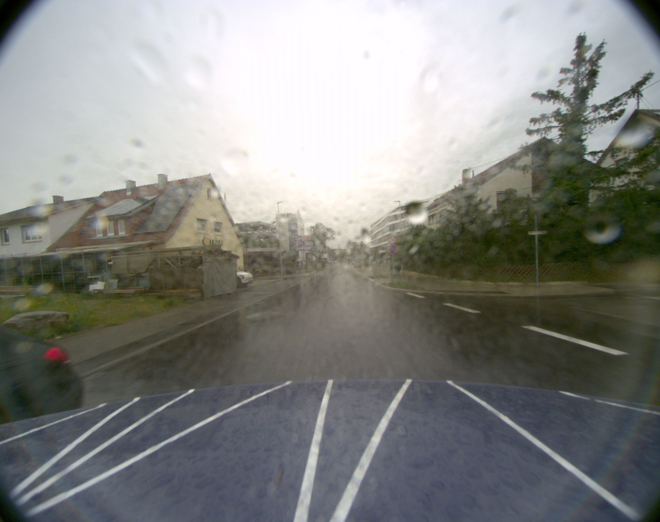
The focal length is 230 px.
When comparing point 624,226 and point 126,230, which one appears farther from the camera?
point 126,230

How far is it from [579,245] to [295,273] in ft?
115

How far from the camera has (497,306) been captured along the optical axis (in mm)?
11117

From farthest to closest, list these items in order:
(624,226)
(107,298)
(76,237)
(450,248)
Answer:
1. (76,237)
2. (450,248)
3. (107,298)
4. (624,226)

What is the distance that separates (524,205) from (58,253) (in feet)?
91.9

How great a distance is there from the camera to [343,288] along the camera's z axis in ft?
49.7

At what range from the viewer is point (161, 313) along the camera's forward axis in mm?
8338

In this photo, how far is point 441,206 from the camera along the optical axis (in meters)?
22.7

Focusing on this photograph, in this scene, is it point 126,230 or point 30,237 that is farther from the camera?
point 30,237

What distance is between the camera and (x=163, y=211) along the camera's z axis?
17455 millimetres

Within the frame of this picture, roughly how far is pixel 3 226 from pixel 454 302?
121 ft

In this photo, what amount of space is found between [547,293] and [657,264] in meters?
5.24

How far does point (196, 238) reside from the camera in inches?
722

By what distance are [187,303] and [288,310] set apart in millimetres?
4834

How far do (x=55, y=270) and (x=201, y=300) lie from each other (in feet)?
32.1

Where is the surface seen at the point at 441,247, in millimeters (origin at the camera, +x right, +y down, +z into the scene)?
(6673, -975, 14030)

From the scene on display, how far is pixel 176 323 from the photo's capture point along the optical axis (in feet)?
23.4

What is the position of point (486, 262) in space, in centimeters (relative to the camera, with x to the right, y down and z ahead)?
(765, -5, 1141)

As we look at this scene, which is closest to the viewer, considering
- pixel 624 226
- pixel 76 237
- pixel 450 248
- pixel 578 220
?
pixel 624 226

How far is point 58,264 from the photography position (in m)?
13.4

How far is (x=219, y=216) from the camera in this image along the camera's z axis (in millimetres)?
20524

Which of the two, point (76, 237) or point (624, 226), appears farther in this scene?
point (76, 237)

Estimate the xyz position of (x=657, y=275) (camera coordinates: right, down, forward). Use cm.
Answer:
(1397, 53, 991)
